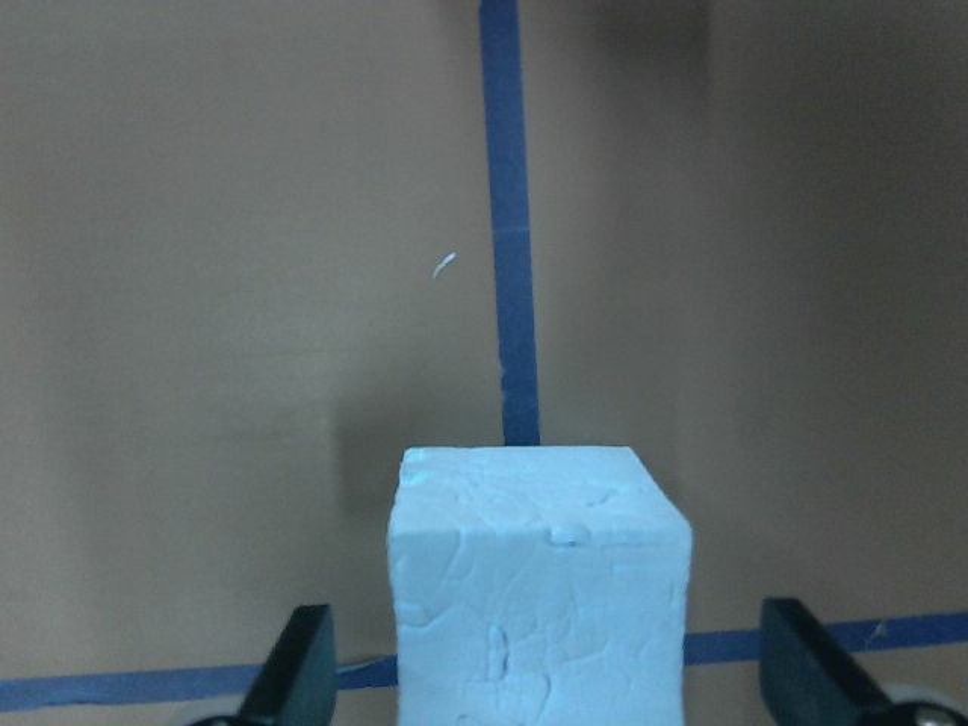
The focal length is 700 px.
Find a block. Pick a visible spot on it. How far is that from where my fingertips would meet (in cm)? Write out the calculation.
Where the fingertips would meet: at (542, 617), depth ≈ 16.0 cm
Block: at (539, 558), depth ≈ 12.3 cm
Forward = object depth − fingertip depth = 12.3 − 16.0 = -3.7 cm
Right of the fingertips ≈ -0.3 cm
Down from the fingertips ≈ -2.4 cm
Straight-line distance = √(forward² + right² + down²) = √((-3.7)² + (-0.3)² + (-2.4)²) = 4.4 cm
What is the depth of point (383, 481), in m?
0.170
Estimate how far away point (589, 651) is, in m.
0.125
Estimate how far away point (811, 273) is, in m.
0.166
